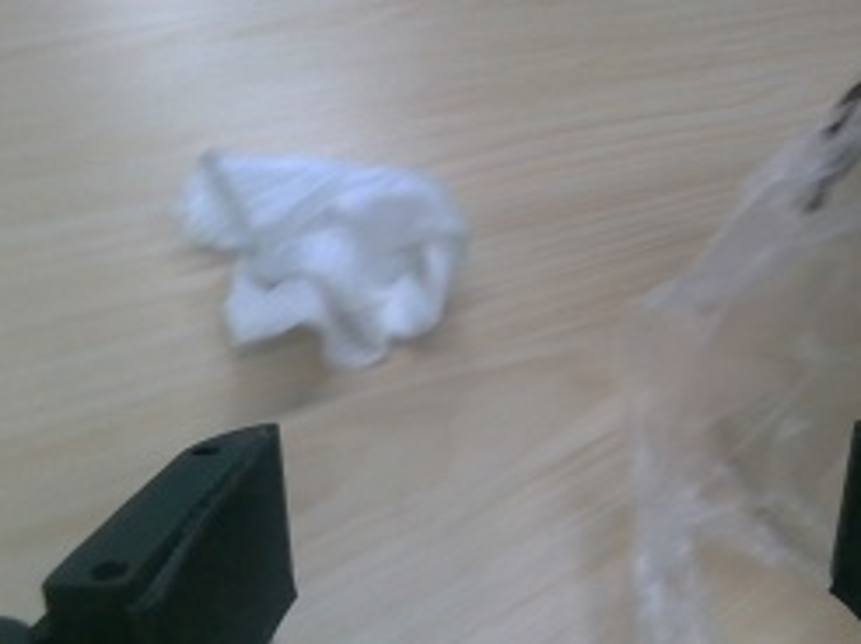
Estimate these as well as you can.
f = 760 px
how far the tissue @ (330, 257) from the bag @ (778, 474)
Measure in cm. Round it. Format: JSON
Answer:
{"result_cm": 14}
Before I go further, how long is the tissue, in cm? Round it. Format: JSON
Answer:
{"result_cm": 9}
